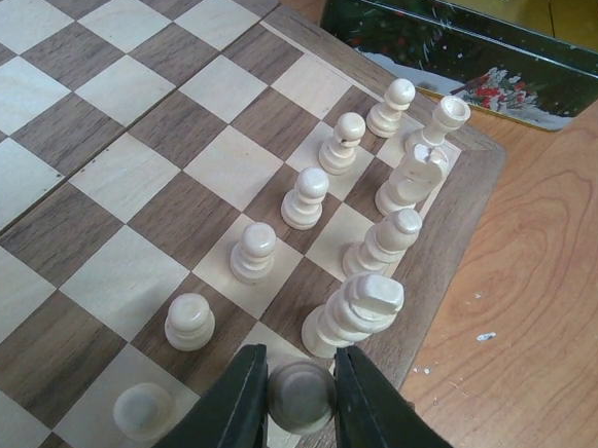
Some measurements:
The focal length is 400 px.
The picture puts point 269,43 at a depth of 200 millimeters.
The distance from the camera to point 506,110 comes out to 244 millimeters.
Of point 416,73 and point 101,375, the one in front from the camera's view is point 101,375.
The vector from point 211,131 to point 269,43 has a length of 63 millimeters.
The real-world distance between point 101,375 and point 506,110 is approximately 252 millimeters.
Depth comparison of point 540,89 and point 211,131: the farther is point 540,89.
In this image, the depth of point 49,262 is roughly 133 millimeters.
